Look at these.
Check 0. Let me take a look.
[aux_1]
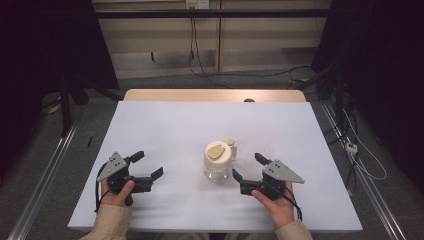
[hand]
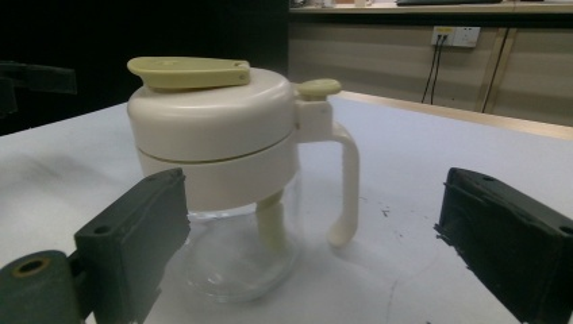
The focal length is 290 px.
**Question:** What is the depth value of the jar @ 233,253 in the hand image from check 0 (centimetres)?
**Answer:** 20.0 cm

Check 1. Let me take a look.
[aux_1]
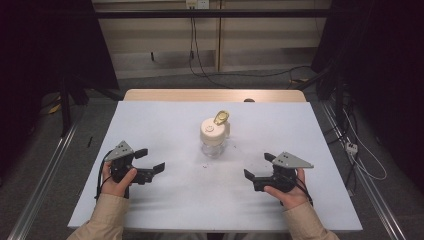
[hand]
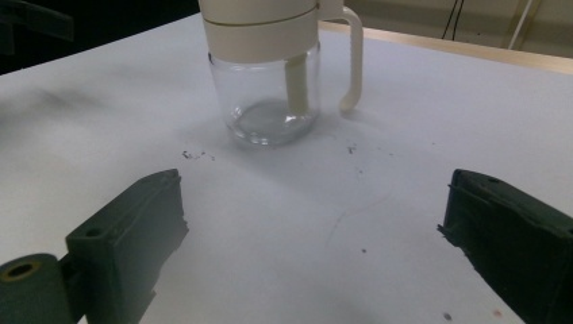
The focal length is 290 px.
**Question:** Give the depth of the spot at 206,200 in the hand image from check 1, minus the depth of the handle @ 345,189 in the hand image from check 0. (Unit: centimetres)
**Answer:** 2.7 cm

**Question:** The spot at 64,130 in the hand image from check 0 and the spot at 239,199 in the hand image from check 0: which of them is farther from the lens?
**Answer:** the spot at 64,130 in the hand image from check 0

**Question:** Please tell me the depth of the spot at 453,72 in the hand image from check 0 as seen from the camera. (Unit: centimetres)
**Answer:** 127.6 cm

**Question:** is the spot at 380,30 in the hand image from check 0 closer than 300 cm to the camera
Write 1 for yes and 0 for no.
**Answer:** 1

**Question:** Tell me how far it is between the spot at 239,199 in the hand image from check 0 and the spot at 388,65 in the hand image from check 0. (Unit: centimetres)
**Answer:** 143.1 cm

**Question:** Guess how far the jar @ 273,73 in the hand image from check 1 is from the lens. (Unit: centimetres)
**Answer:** 19.8 cm

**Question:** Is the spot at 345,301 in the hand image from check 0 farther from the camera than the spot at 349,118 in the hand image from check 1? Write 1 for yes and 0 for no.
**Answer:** 0

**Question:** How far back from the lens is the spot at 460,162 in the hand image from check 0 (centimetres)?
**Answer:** 28.0 cm

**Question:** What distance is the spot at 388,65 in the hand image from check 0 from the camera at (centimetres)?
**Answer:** 138.2 cm

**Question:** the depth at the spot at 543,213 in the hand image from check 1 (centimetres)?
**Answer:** 6.6 cm

